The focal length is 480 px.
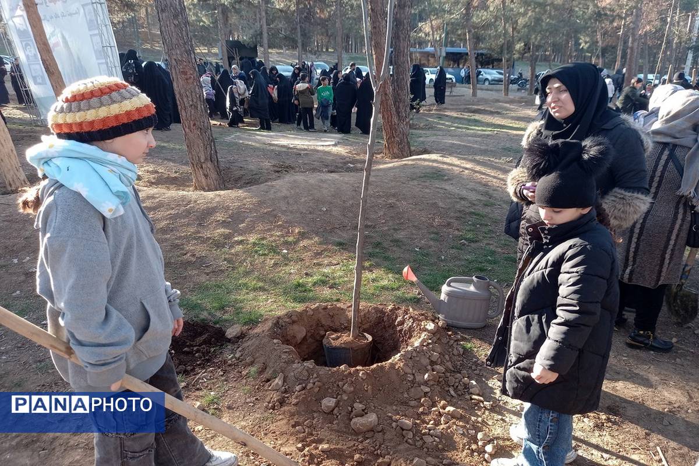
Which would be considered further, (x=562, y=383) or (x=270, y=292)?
(x=270, y=292)

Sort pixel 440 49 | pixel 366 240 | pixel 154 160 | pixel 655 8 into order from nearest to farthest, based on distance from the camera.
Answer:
1. pixel 366 240
2. pixel 154 160
3. pixel 655 8
4. pixel 440 49

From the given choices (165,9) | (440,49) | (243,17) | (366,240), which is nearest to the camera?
(366,240)

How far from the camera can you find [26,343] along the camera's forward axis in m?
3.38

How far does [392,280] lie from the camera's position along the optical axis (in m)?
4.20

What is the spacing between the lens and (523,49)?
1198 inches

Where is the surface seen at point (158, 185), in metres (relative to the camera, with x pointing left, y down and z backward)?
(2.82, -0.71, -7.10)

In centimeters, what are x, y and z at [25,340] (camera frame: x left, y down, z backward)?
(229, 76, -340)

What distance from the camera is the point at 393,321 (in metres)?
3.49

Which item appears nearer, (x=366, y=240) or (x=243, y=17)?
(x=366, y=240)

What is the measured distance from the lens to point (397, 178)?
22.2 ft

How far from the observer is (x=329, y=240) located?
496cm

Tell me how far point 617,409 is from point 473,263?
2.07m

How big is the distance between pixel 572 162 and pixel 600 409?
5.00 ft

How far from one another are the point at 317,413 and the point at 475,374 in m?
1.05

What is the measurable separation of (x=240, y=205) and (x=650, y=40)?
4090cm

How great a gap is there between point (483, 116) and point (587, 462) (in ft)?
54.8

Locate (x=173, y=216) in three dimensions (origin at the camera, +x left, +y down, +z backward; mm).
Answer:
(1900, -183, -5191)

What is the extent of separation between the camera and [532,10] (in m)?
24.9

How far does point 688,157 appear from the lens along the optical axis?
3066 mm

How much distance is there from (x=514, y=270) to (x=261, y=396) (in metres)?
2.74

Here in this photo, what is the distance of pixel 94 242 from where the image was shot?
4.67 ft

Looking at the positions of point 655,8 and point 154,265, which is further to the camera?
point 655,8
